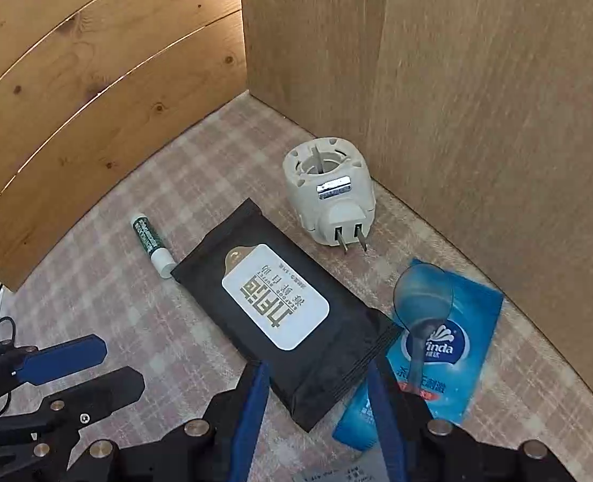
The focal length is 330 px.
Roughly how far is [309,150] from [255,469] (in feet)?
0.656

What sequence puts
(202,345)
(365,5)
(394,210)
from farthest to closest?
(394,210), (202,345), (365,5)

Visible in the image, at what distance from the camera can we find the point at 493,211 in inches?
6.24

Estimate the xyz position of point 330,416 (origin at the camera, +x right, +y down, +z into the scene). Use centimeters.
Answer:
(1.8, 9.7, 16.5)

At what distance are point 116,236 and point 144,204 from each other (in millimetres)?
39

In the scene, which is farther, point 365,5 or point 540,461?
point 365,5

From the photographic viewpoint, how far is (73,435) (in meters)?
0.090

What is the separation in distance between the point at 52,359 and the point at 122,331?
0.084 meters

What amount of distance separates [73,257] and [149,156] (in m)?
0.127

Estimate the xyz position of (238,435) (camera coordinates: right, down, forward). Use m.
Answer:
(-0.016, 0.049, 0.073)

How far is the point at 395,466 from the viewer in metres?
0.065

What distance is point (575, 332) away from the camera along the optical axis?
133mm

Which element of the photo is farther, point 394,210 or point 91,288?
point 91,288

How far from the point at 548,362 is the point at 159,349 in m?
0.257

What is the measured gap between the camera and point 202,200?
26.6 cm

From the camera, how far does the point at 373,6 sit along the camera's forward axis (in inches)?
5.93

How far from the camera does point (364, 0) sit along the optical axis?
152mm

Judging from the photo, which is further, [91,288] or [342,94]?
[91,288]

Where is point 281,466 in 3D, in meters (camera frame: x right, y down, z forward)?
(-0.011, 0.126, 0.155)

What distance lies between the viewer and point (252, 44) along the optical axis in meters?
0.273

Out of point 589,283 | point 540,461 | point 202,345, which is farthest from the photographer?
point 202,345

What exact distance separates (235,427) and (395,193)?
192mm

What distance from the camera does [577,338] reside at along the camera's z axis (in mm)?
133
